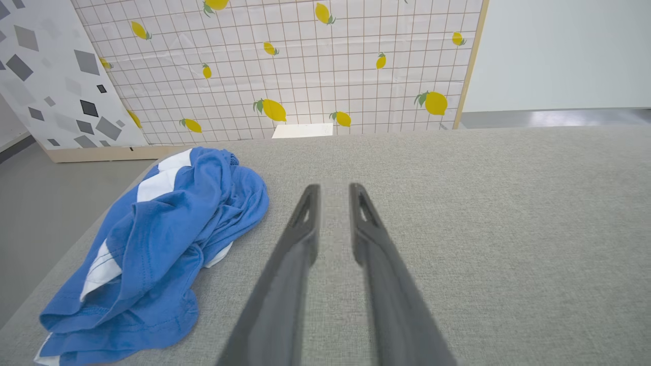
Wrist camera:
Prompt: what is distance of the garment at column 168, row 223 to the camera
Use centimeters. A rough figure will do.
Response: 20

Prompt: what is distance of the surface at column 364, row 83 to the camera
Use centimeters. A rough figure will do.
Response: 85

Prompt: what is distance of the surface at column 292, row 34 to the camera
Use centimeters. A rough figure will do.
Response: 76

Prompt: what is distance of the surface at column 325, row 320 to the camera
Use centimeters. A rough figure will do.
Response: 19

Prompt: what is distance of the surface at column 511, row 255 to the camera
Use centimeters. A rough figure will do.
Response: 22

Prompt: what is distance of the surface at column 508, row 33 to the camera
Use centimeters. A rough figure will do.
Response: 86

